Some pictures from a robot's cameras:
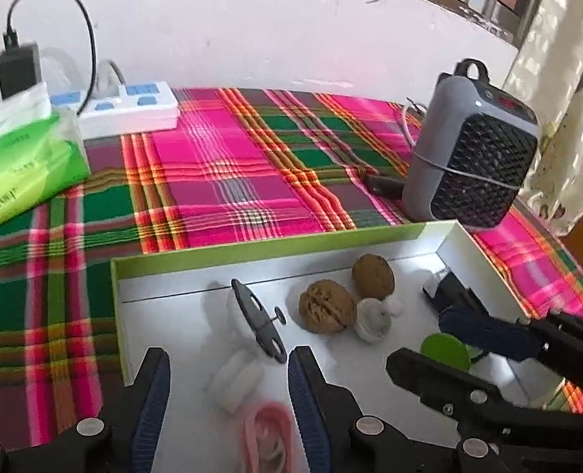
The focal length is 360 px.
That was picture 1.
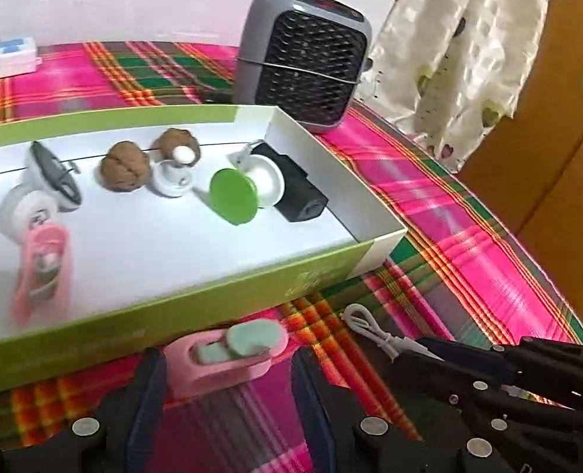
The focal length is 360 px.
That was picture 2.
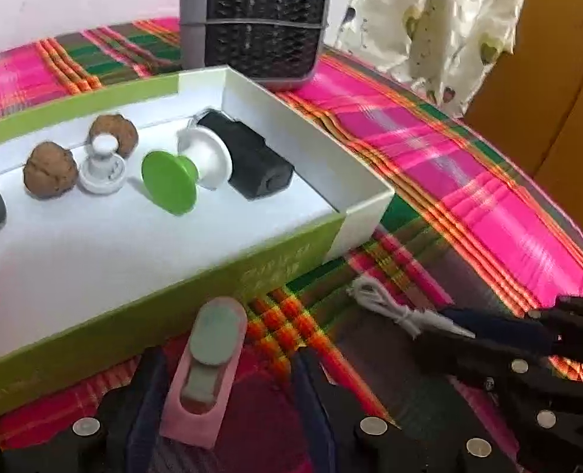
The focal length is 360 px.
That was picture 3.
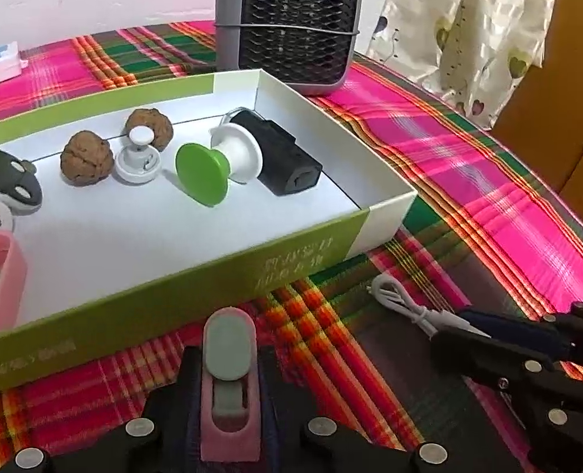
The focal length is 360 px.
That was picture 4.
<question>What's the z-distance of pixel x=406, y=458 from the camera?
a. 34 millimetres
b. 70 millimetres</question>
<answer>b.</answer>
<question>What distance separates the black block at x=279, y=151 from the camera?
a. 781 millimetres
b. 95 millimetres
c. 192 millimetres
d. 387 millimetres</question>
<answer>c.</answer>
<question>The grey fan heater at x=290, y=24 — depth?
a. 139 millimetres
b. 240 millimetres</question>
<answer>b.</answer>
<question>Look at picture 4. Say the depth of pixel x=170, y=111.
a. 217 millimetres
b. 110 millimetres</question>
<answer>a.</answer>
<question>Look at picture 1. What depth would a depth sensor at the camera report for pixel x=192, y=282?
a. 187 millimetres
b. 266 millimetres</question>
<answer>a.</answer>
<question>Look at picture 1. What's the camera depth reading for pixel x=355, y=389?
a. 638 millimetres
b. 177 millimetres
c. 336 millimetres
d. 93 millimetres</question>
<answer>b.</answer>
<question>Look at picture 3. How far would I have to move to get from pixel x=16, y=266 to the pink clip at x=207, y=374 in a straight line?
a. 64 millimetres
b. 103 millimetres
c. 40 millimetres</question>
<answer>b.</answer>
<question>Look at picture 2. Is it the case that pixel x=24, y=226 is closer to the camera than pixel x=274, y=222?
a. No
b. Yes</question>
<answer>b.</answer>
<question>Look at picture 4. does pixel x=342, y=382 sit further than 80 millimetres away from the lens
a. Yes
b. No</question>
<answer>a.</answer>
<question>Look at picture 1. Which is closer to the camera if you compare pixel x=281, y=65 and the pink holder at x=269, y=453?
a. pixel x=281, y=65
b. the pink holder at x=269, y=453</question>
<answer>b.</answer>
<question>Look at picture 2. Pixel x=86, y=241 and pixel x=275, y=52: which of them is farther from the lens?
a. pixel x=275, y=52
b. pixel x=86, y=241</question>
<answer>a.</answer>
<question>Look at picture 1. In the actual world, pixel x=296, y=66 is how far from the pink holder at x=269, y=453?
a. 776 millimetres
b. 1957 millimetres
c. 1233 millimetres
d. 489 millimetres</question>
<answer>d.</answer>
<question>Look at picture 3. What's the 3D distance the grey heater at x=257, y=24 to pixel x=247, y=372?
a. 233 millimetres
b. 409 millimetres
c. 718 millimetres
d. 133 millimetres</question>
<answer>a.</answer>
